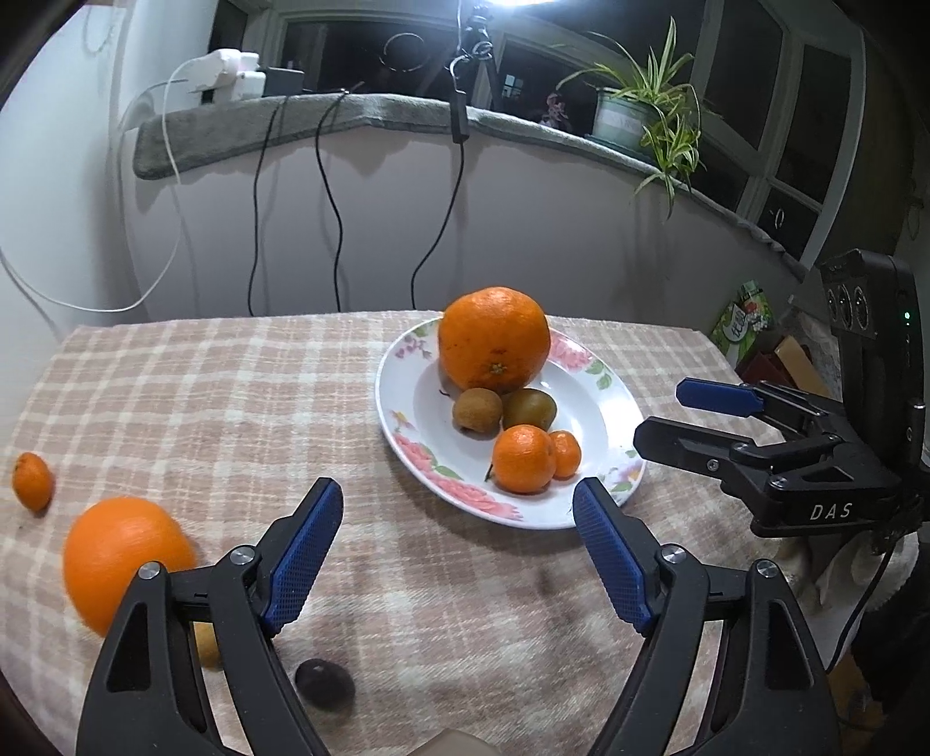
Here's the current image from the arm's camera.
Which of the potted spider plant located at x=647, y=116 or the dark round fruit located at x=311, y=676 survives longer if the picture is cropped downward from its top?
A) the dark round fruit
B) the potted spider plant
A) the dark round fruit
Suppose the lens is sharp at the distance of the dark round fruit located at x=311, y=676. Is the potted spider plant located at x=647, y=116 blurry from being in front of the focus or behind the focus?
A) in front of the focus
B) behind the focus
B) behind the focus
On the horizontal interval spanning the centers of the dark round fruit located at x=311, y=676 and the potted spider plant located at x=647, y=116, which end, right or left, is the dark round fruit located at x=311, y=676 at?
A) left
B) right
A) left
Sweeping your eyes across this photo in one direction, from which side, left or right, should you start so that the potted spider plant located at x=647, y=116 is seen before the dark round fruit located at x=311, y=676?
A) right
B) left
A) right
